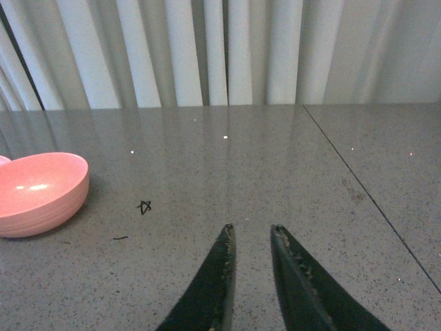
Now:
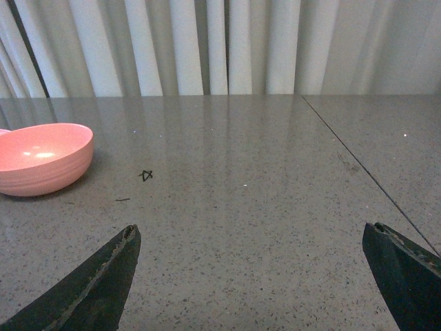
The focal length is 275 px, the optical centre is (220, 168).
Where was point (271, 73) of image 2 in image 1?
[272, 82]
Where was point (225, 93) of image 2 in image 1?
[225, 103]
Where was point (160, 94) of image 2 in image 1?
[158, 105]
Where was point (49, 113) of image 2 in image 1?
[46, 129]
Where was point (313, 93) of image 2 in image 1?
[315, 102]
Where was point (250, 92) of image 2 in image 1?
[250, 102]
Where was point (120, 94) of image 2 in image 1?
[117, 106]
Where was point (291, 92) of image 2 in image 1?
[293, 102]
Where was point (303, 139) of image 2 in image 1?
[306, 160]
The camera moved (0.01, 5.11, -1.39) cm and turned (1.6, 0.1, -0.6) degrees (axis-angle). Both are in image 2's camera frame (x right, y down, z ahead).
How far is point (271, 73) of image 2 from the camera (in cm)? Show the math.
Match in image 1: (272, 82)
Lens distortion: small
Corrected for the turn = (272, 82) rotated by (-1.6, -0.1, 0.6) degrees = (272, 91)
Parallax in y = 91 − 73 = 18 px
Pixels from centre = 91 − 168 = -77 px
Depth = (focal length × move down − pixels from centre × move ahead) ÷ parallax = (275 × 5.11 − (-77) × (-1.39)) ÷ 18 = (1405.25 − 107.03) ÷ 18 = 1298.22 ÷ 18 = 72.1 cm
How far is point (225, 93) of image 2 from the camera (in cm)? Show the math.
Match in image 1: (225, 103)
Lens distortion: small
Corrected for the turn = (225, 103) rotated by (-1.6, -0.1, 0.6) degrees = (225, 111)
Parallax in y = 111 − 93 = 18 px
Pixels from centre = 111 − 168 = -57 px
Depth = (focal length × move down − pixels from centre × move ahead) ÷ parallax = (275 × 5.11 − (-57) × (-1.39)) ÷ 18 = (1405.25 − 79.23) ÷ 18 = 1326.02 ÷ 18 = 73.7 cm
